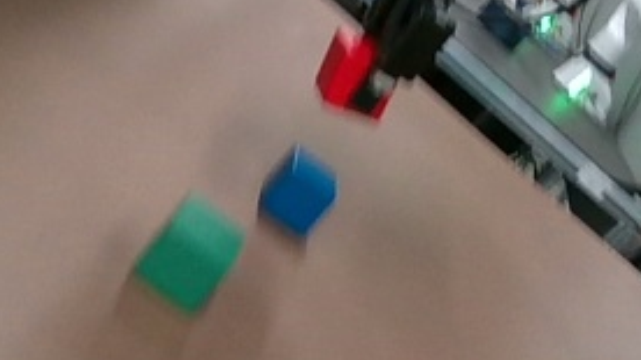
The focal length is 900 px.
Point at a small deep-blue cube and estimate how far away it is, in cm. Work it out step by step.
Position in the image: (298, 196)
Opposite edges: (275, 221), (321, 166)
Span in pixels = sqrt((321 - 275)^2 + (221 - 166)^2) = 72 px
True span: about 6.3 cm
Depth = focal length * true span / span in pixels = 900 * 6.3 / 72 = 78.8 cm
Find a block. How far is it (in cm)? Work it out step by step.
Position in the image: (184, 265)
Opposite edges: (163, 294), (223, 214)
Span in pixels = sqrt((223 - 163)^2 + (294 - 214)^2) = 100 px
True span: about 6.5 cm
Depth = focal length * true span / span in pixels = 900 * 6.5 / 100 = 58.5 cm
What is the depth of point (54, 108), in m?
0.683
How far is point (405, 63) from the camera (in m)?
0.641
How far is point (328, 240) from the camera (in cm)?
83.8
